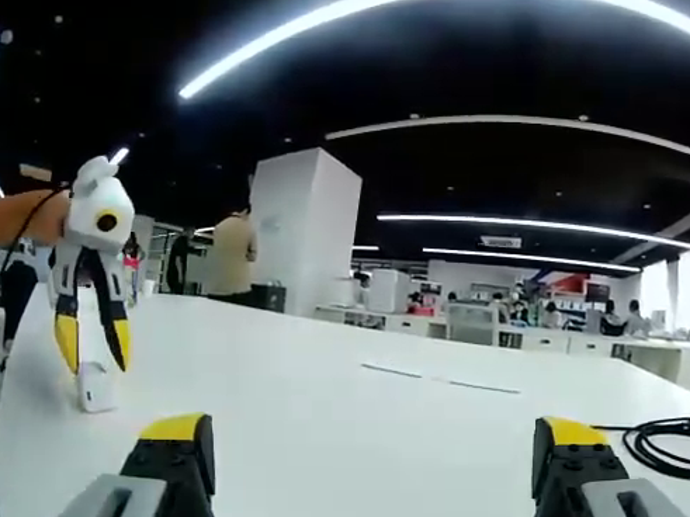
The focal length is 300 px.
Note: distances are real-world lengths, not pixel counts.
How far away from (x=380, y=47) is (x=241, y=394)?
246.8cm

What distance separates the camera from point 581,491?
4.0 cm

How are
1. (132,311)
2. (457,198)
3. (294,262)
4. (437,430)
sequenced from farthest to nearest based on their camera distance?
(457,198) → (294,262) → (132,311) → (437,430)

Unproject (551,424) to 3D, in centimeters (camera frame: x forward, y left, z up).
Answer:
(7.9, -7.8, -6.2)

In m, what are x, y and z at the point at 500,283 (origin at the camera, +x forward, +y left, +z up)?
(4.886, -2.839, -0.398)

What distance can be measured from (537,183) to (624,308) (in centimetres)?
366.2

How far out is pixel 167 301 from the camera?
4.275 ft

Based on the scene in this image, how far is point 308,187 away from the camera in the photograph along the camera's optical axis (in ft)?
10.85

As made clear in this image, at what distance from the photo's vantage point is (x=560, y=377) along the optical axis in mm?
465

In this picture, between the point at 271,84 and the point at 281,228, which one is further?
the point at 281,228

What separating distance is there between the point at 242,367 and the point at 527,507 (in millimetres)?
424

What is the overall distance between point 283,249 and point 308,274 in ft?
1.35

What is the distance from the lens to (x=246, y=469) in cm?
16.2

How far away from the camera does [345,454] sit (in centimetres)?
20.4

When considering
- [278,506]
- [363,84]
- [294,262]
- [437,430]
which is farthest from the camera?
[294,262]

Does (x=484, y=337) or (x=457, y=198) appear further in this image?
(x=457, y=198)

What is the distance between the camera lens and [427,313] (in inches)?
118.88

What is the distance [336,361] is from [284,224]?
295.4 centimetres

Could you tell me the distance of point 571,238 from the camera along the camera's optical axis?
4.18m

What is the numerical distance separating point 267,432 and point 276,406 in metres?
0.06

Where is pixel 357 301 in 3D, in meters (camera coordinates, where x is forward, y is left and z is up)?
(2.948, -0.126, -0.428)

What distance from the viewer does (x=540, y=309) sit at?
4.62 metres

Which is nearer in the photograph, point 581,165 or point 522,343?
point 522,343
